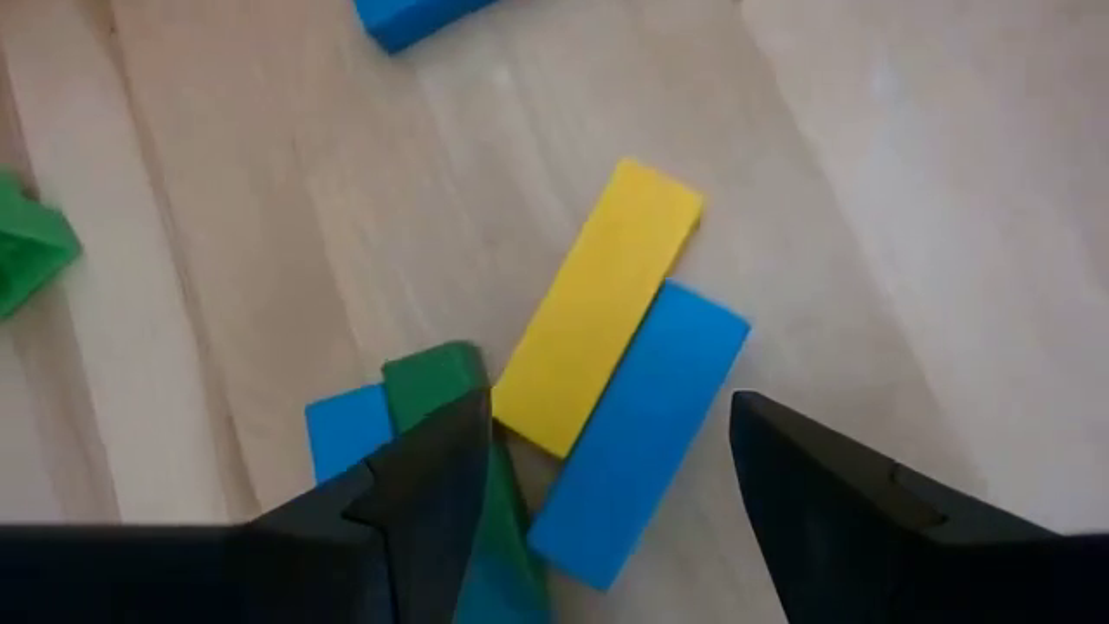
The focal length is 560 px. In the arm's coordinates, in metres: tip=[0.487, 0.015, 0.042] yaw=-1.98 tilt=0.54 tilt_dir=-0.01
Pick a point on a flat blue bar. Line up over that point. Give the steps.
Flat blue bar: pixel (640, 430)
Spot straight below the gripper: (628, 406)
Error right in the picture ≈ 0.003 m
Error up in the picture ≈ -0.006 m
Picture right, in the arm's axes = (cos(yaw), sin(yaw)) = (cos(-1.98), sin(-1.98)) = (-0.398, -0.917)
Picture up, in the arm's axes = (-sin(yaw), cos(yaw)) = (0.917, -0.398)
Move = error right × picture right + error up × picture up = 0.003 × (-0.398, -0.917) + (-0.006) × (0.917, -0.398) = (-0.007, 0.000) m
New position = tip + move = (0.487, 0.015) + (-0.007, 0.000) = (0.480, 0.015) m
Length of the move = √((-0.007)² + 0.000²) = 0.007 m
Lined up already (within 0.02 m)? 0.007 < 0.02, so yes
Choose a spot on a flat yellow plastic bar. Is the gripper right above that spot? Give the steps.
Flat yellow plastic bar: pixel (596, 305)
Spot straight below the gripper: (628, 406)
Error right in the picture ≈ -0.007 m
Error up in the picture ≈ 0.024 m
Picture right, in the arm's axes = (cos(yaw), sin(yaw)) = (cos(-1.98), sin(-1.98)) = (-0.398, -0.917)
Picture up, in the arm's axes = (-sin(yaw), cos(yaw)) = (0.917, -0.398)
Move = error right × picture right + error up × picture up = -0.007 × (-0.398, -0.917) + 0.024 × (0.917, -0.398) = (0.025, -0.003) m
New position = tip + move = (0.487, 0.015) + (0.025, -0.003) = (0.512, 0.012) m
Length of the move = √(0.025² + (-0.003)²) = 0.025 m
Lined up (within 0.02 m)? 0.025 ≥ 0.02, so no
